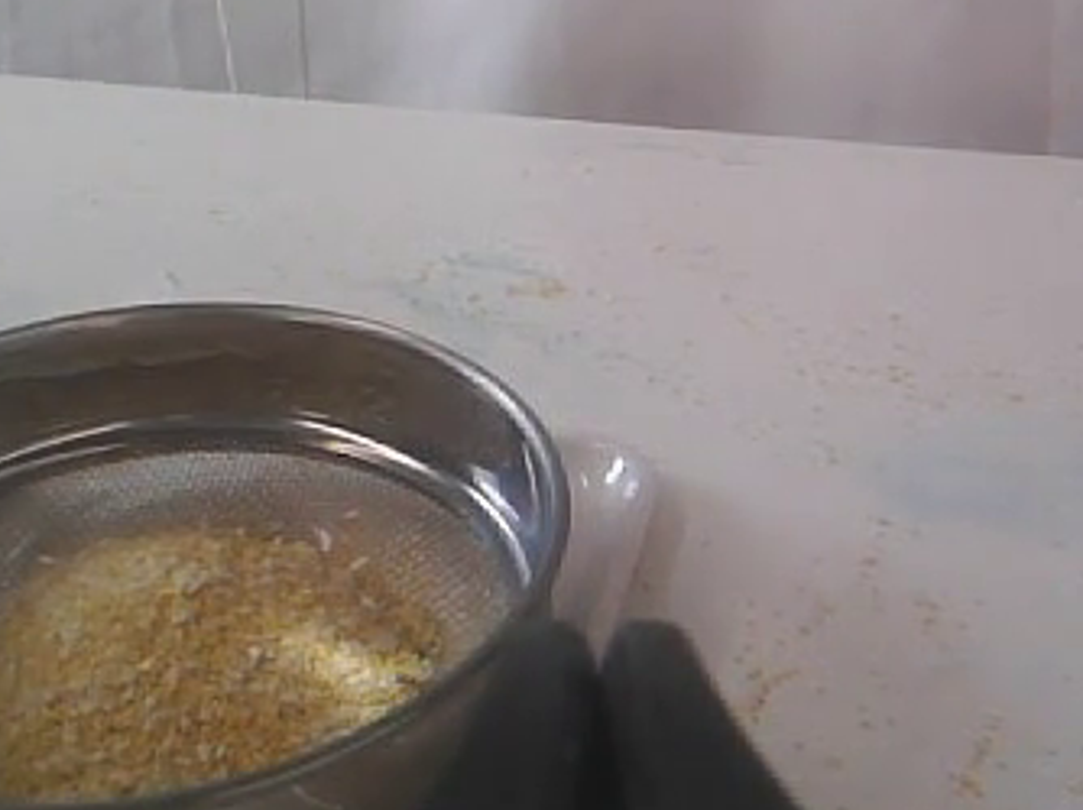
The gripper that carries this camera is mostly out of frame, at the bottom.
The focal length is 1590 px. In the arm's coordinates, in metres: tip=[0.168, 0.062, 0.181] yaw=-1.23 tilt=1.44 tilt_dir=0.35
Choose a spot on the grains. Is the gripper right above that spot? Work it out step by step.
Grains: at (186, 656)
Where the gripper would land: below the image
Error right in the image ≈ -0.092 m
Error up in the image ≈ 0.212 m
Image right, in the arm's axes = (cos(yaw), sin(yaw)) = (cos(-1.23), sin(-1.23)) = (0.334, -0.942)
Image up, in the arm's axes = (-sin(yaw), cos(yaw)) = (0.942, 0.334)
Move = error right × image right + error up × image up = -0.092 × (0.334, -0.942) + 0.212 × (0.942, 0.334) = (0.169, 0.157) m
Goal = tip + move = (0.168, 0.062) + (0.169, 0.157) = (0.337, 0.219) m
Length of the move = √(0.169² + 0.157²) = 0.231 m
Lined up (within 0.02 m)? 0.231 ≥ 0.02, so no
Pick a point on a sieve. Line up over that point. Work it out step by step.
Sieve: at (121, 552)
Where the gripper would land: below the image
Error right in the image ≈ -0.122 m
Error up in the image ≈ 0.266 m
Image right, in the arm's axes = (cos(yaw), sin(yaw)) = (cos(-1.23), sin(-1.23)) = (0.334, -0.942)
Image up, in the arm's axes = (-sin(yaw), cos(yaw)) = (0.942, 0.334)
Move = error right × image right + error up × image up = -0.122 × (0.334, -0.942) + 0.266 × (0.942, 0.334) = (0.210, 0.204) m
Goal = tip + move = (0.168, 0.062) + (0.210, 0.204) = (0.378, 0.266) m
Length of the move = √(0.210² + 0.204²) = 0.293 m
Already lined up (within 0.02 m)? 0.293 ≥ 0.02, so no
